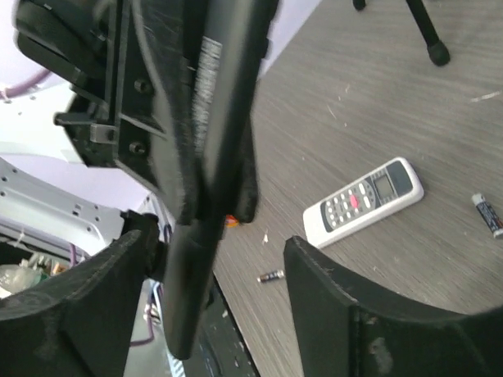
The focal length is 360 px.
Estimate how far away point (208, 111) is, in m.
0.117
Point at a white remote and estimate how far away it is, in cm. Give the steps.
Location: (387, 190)
Endpoints: (306, 230), (416, 174)
Apparent size = √((416 − 306)² + (230 − 174)²) = 123 px
True size ≈ 13.3 cm
Distance from the camera = focal length × true size ÷ apparent size = 360 × 13.3 ÷ 123 = 38.9 cm
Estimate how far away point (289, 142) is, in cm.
55.7
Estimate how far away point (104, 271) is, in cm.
9.5
